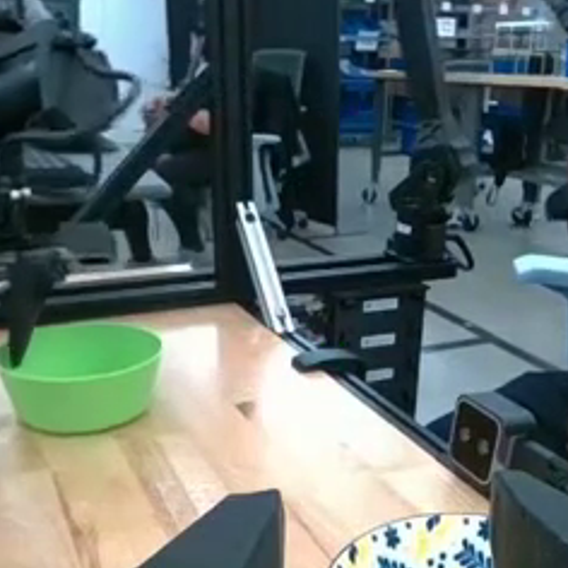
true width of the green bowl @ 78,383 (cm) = 10
